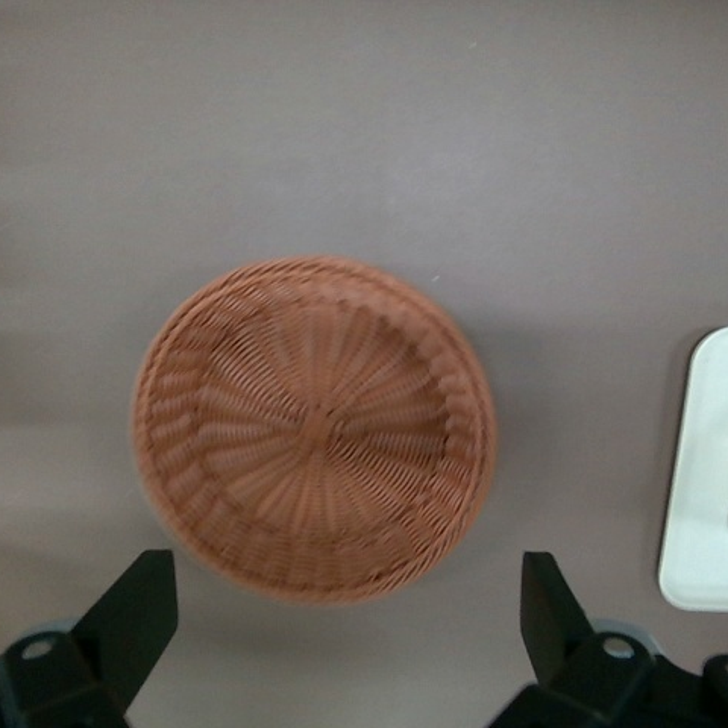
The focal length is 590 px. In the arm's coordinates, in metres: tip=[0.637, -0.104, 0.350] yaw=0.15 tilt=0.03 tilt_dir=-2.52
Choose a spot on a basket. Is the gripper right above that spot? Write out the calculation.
Basket: at (314, 429)
Going straight down, the gripper lands at: (391, 361)
Gap right in the picture ≈ -0.069 m
Gap up in the picture ≈ -0.061 m
Picture right, in the arm's axes = (cos(yaw), sin(yaw)) = (cos(0.15), sin(0.15)) = (0.989, 0.149)
Picture up, in the arm's axes = (-sin(yaw), cos(yaw)) = (-0.149, 0.989)
Move = gap right × picture right + gap up × picture up = -0.069 × (0.989, 0.149) + (-0.061) × (-0.149, 0.989) = (-0.059, -0.071) m
Goal = tip + move = (0.637, -0.104) + (-0.059, -0.071) = (0.578, -0.175) m
Distance to move = √((-0.059)² + (-0.071)²) = 0.092 m
Lined up (within 0.02 m)? 0.092 ≥ 0.02, so no
